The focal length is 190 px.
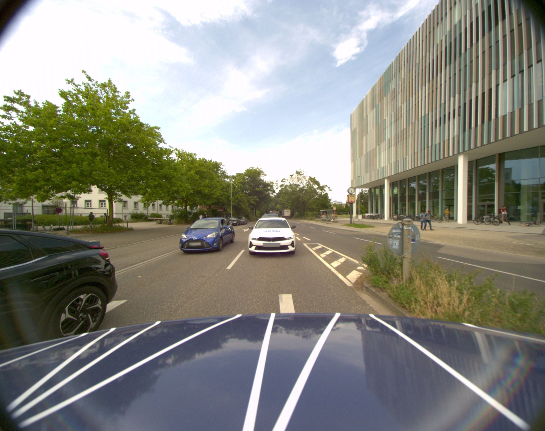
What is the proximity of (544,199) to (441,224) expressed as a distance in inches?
353

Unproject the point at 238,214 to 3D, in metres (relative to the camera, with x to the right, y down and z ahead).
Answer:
(-7.15, -0.58, 39.04)

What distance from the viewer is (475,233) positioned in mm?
14393

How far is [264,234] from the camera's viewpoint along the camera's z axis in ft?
22.9

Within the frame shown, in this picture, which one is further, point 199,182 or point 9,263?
point 199,182

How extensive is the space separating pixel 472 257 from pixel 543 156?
30.2 meters

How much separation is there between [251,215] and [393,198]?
3253 cm

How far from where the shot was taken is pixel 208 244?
7.72 m

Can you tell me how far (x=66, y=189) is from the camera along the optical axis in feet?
37.9

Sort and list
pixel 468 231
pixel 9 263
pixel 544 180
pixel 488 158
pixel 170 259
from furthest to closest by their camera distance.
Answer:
pixel 488 158 > pixel 544 180 > pixel 468 231 > pixel 170 259 > pixel 9 263

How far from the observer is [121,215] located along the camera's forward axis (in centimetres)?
3577

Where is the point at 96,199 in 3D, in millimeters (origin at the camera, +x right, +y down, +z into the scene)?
(-31788, -3310, 34410)

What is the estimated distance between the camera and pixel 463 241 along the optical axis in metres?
11.1

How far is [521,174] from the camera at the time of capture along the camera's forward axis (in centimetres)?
2059

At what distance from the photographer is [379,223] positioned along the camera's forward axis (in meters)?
29.0

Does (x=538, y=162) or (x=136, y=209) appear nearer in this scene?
(x=538, y=162)

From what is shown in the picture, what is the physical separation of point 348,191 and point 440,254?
19676mm

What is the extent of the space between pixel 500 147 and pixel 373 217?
23.2 meters

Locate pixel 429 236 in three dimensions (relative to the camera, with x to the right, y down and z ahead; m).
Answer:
(11.25, 1.33, 13.83)

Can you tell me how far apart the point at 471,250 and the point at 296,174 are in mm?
53842

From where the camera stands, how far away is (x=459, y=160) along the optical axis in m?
22.1

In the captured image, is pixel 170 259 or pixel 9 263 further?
pixel 170 259

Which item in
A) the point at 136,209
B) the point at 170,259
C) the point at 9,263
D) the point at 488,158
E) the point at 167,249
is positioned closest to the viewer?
the point at 9,263
